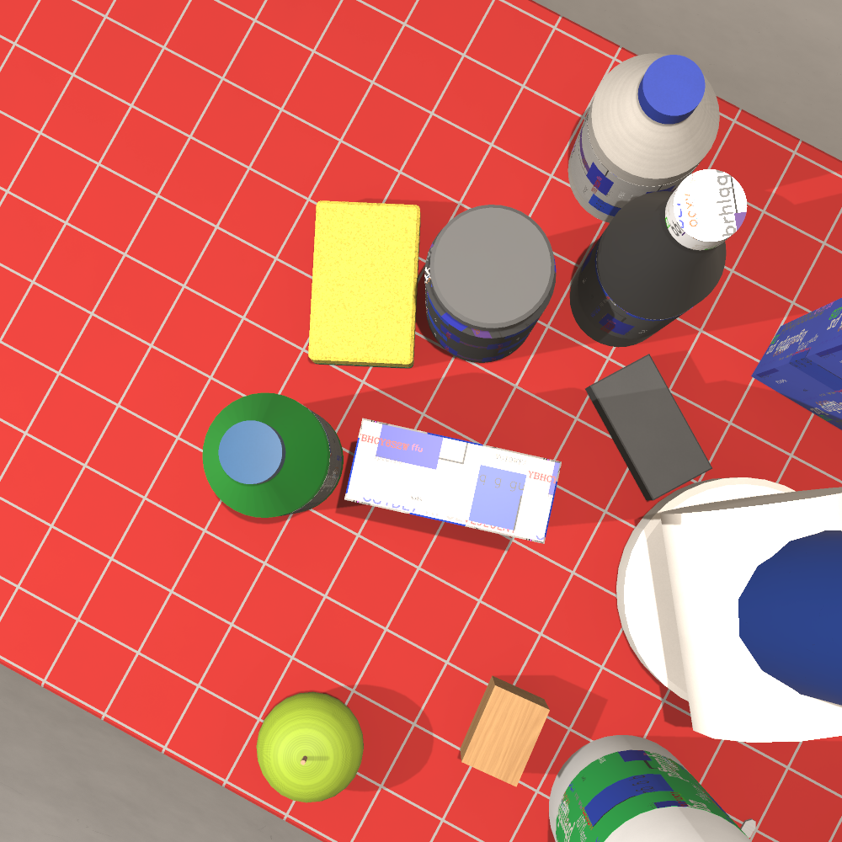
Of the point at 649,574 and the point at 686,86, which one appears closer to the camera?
the point at 686,86

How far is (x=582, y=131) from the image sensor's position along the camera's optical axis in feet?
2.11

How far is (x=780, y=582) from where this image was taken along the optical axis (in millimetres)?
526

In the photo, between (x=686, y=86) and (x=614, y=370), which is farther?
(x=614, y=370)

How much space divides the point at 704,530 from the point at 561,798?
189mm

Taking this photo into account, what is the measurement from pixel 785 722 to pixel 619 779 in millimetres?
96

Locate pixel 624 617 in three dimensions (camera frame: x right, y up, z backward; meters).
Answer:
(0.117, -0.114, -0.670)

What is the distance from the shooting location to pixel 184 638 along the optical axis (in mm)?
695

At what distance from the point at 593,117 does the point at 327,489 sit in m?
0.25

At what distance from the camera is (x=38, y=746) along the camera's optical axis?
3.816ft

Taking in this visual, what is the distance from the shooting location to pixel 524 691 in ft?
2.24

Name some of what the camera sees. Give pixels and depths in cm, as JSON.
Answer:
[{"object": "bottle", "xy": [642, 132], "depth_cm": 58.1}, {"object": "block", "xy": [503, 731], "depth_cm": 65.6}]

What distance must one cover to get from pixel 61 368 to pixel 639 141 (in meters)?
0.37

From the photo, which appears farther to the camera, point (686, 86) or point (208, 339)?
point (208, 339)

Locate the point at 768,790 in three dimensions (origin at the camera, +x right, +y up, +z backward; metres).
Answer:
(0.205, -0.218, -0.686)

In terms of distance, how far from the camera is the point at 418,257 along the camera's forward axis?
2.313 feet

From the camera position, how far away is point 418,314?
27.74 inches

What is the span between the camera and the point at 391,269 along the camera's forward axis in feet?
2.22
